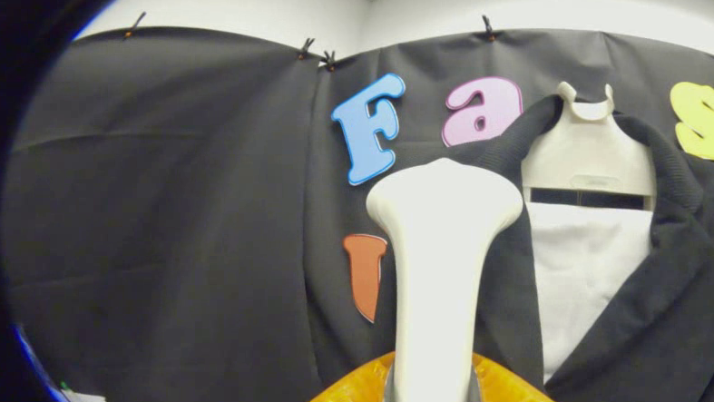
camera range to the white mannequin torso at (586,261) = 0.18m
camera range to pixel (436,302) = 0.11m
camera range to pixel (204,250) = 0.66m
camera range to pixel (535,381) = 0.16m
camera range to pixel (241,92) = 0.73m
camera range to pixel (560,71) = 0.54m
